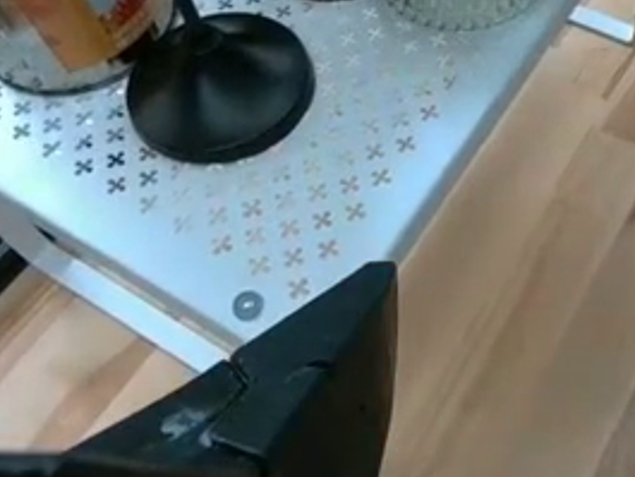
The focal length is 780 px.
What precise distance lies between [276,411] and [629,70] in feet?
1.491

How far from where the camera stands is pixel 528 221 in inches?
16.76

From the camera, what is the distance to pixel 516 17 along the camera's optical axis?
0.976ft

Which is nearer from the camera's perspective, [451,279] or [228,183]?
[228,183]

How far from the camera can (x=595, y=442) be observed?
1.194 ft

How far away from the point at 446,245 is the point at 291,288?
0.188m

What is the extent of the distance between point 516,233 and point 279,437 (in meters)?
0.376

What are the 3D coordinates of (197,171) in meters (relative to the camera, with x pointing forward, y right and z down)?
(0.290, -0.041, -0.024)

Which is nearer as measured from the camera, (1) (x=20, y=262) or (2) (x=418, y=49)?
(2) (x=418, y=49)

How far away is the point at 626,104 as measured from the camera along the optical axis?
44.9cm

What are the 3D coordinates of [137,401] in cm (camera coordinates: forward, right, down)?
(42.4, -8.7, 8.1)

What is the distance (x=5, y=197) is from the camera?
0.303 m

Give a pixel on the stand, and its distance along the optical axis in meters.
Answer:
(188, 197), 0.286 meters

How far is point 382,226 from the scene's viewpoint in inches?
10.42

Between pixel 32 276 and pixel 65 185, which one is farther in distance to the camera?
pixel 32 276

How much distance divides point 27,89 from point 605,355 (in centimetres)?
28.8

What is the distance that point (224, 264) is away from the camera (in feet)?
0.885

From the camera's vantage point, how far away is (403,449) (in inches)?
15.09
